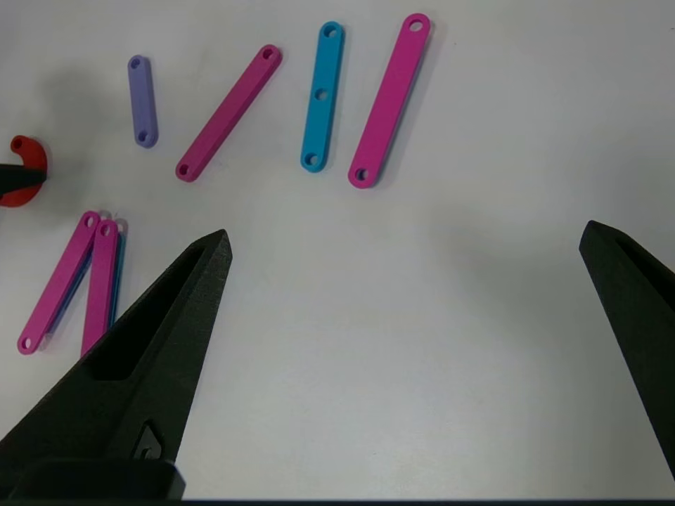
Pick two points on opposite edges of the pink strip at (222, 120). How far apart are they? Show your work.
True span ≈ 12.9 cm
Opposite edges: (180, 179), (276, 47)
Span in the image = sqrt((276 - 180)^2 + (179 - 47)^2) = 163 px
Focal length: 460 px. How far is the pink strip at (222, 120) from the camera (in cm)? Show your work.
Distance = focal length * true span / span in the image = 460 * 12.9 / 163 = 36.4 cm
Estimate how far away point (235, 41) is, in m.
0.379
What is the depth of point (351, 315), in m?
0.309
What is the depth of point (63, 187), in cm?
40.6
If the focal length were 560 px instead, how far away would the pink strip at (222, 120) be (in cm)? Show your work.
Distance = focal length * true span / span in the image = 560 * 12.9 / 163 = 44.3 cm
